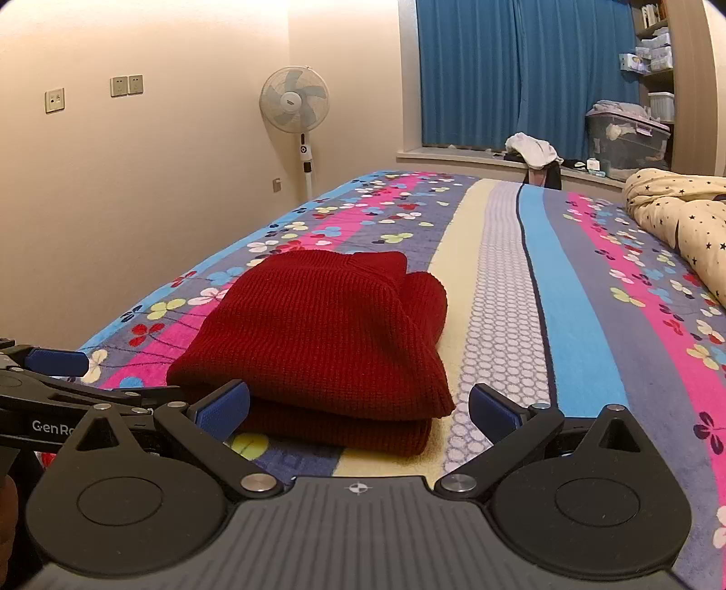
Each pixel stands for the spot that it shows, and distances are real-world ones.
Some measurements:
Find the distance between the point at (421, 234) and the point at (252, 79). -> 167.1 cm
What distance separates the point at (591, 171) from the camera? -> 167.0 cm
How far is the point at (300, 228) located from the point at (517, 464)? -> 81.1 cm
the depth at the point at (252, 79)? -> 164.2 cm
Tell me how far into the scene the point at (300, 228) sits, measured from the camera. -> 82.1 cm
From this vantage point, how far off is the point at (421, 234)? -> 76.1 cm
